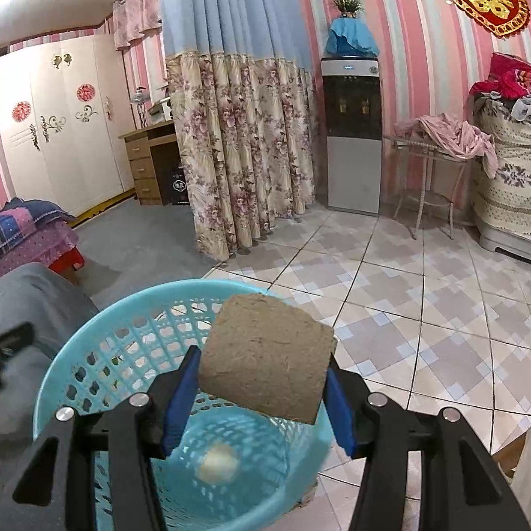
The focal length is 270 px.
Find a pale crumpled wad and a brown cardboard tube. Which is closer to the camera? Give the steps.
Pale crumpled wad: pixel (218, 466), depth ≈ 30.1 cm
Brown cardboard tube: pixel (267, 355), depth ≈ 10.2 cm
Depths: 10.2 < 30.1
Closer to the camera: brown cardboard tube
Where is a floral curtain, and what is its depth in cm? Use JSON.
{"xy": [239, 162], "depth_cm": 103.6}
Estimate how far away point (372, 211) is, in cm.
154.1
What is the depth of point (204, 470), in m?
0.297
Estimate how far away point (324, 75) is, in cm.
118.6
